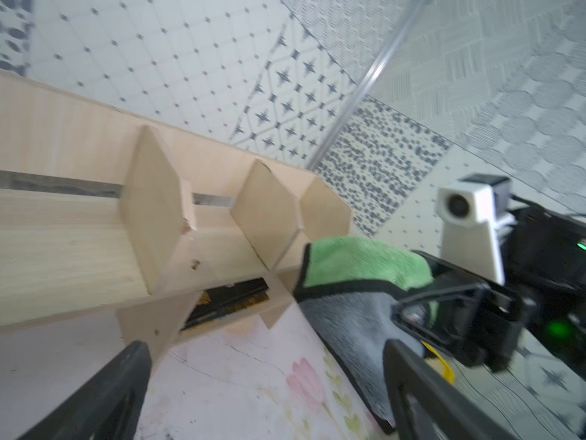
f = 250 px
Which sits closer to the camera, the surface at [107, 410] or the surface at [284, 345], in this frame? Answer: Pretty sure it's the surface at [107, 410].
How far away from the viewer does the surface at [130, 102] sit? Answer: That's 465 mm.
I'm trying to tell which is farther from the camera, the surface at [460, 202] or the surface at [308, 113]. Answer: It's the surface at [308, 113].
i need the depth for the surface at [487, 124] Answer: 684 mm, roughly.
